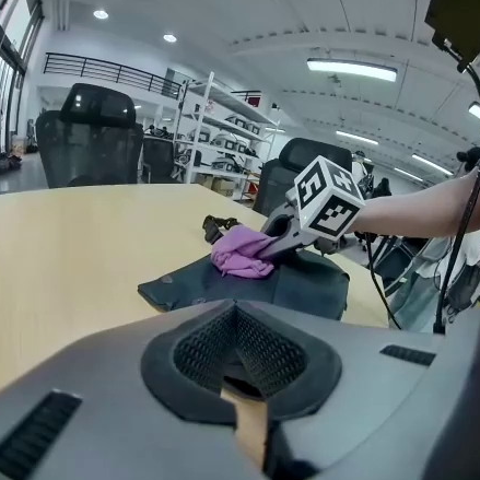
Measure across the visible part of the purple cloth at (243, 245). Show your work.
True span ≈ 8.6 cm
Edge pixels: (240, 276), (246, 228)
Span in the image = √((246 - 240)² + (276 - 228)²) = 48 px
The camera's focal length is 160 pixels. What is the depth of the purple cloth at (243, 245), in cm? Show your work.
Distance from the camera = focal length · true span / span in the image = 160 · 8.6 / 48 = 28.7 cm
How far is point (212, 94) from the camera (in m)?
2.180
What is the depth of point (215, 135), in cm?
271.0
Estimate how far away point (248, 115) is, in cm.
295.2
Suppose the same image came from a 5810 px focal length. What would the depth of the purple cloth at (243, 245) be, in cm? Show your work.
Distance from the camera = focal length · true span / span in the image = 5810 · 8.6 / 48 = 1041.0 cm
